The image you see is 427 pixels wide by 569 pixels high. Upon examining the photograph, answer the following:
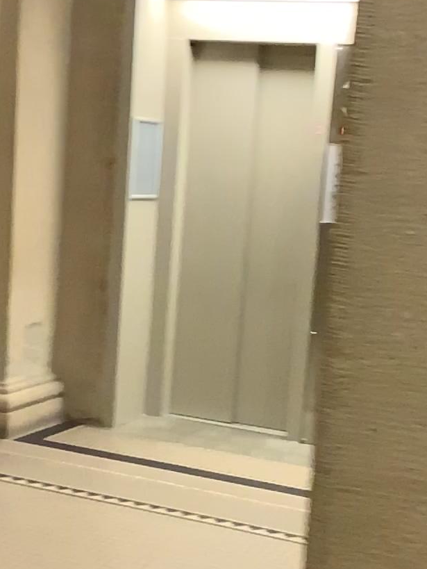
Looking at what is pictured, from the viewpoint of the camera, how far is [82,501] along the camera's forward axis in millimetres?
4840

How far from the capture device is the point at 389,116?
0.92m

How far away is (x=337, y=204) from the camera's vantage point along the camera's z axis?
0.94 metres

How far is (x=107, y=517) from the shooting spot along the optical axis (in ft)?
15.3

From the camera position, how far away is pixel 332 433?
962mm

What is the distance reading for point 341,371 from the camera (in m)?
0.95
